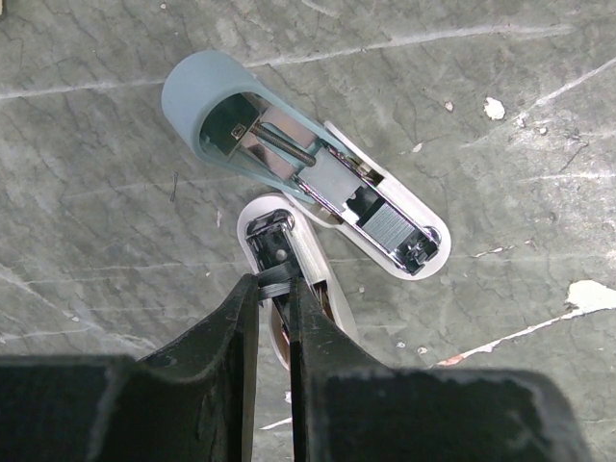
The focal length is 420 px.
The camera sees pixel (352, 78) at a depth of one hundred forty-nine millimetres.
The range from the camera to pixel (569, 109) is one hundred forty-four millimetres.
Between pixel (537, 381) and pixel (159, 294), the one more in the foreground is pixel (537, 381).
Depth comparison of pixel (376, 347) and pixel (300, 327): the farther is pixel (376, 347).
